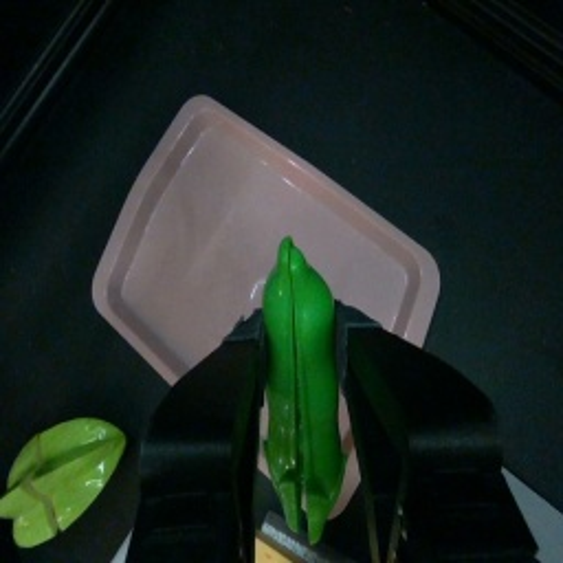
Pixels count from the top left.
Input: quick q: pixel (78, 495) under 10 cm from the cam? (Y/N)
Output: N
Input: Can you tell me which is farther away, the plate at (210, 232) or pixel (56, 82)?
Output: pixel (56, 82)
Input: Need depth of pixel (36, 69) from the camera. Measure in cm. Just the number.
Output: 32.4
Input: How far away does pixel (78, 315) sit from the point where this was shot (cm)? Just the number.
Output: 28.3
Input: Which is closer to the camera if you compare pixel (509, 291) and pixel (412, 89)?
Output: pixel (509, 291)
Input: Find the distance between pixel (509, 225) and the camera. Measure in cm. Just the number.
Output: 25.0
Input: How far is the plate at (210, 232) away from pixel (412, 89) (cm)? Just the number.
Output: 18.6
